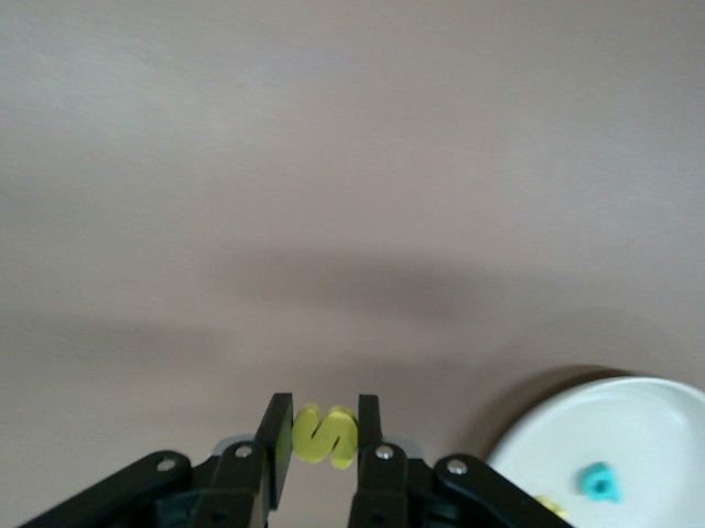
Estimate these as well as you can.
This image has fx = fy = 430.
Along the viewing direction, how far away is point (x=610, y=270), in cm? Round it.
Somewhere near 28 centimeters.
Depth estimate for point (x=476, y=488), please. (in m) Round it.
0.10 meters.
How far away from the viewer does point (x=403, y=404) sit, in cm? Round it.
Approximately 28 centimeters.
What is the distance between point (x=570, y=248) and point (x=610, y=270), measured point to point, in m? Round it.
Around 0.03 meters.
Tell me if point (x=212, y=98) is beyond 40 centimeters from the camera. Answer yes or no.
no
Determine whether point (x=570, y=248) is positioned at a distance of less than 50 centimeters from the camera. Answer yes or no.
yes
